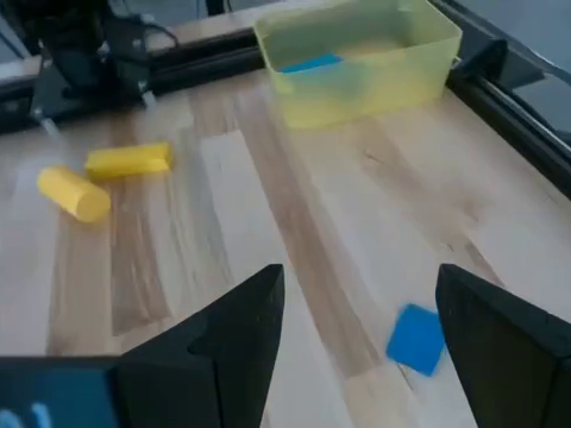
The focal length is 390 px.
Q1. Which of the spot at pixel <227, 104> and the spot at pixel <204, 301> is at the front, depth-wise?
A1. The spot at pixel <204, 301>

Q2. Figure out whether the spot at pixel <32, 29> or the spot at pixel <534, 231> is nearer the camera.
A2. The spot at pixel <534, 231>

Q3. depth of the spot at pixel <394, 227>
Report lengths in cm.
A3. 28.9 cm

